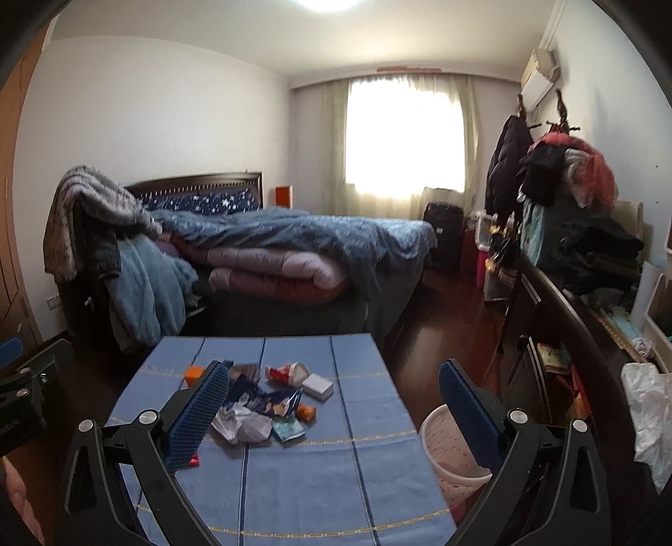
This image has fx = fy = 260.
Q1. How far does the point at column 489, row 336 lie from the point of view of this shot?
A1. 1.51 meters.

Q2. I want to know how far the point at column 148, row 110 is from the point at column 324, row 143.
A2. 2.31 meters.

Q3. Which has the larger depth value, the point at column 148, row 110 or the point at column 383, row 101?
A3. The point at column 383, row 101.

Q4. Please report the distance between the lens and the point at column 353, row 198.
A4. 3.23 meters.

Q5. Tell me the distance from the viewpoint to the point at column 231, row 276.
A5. 0.88 meters.

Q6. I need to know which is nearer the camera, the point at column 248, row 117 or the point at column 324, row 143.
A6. The point at column 248, row 117.

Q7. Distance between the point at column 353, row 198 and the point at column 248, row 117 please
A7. 1.74 meters.

